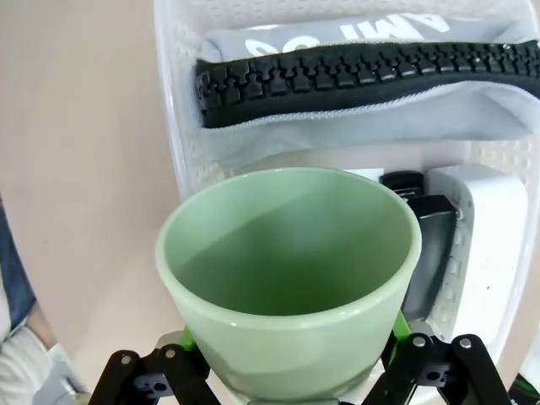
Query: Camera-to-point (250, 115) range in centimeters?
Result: Somewhere near 11 cm.
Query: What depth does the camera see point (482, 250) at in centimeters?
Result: Close to 15 cm.
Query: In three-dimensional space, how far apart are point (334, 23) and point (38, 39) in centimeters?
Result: 23 cm or so.
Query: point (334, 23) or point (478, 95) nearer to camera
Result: Point (478, 95) is the nearer one.
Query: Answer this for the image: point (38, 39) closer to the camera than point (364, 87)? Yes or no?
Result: no
